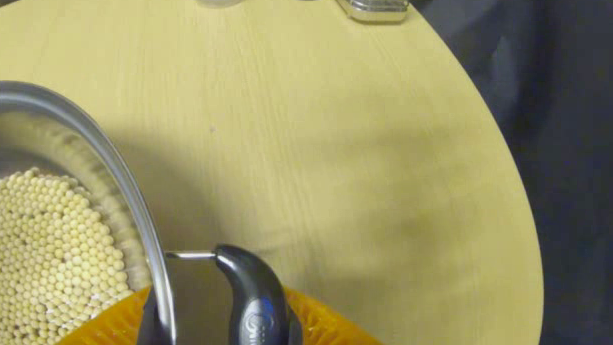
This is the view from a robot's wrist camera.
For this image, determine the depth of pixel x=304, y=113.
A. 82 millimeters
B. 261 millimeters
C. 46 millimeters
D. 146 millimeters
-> B. 261 millimeters
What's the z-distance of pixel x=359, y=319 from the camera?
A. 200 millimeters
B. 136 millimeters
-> A. 200 millimeters
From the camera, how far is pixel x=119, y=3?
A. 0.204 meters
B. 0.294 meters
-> B. 0.294 meters
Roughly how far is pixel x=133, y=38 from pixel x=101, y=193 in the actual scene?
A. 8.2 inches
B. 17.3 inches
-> A. 8.2 inches
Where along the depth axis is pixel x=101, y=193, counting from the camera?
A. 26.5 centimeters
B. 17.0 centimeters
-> B. 17.0 centimeters
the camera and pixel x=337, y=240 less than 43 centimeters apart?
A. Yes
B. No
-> A. Yes
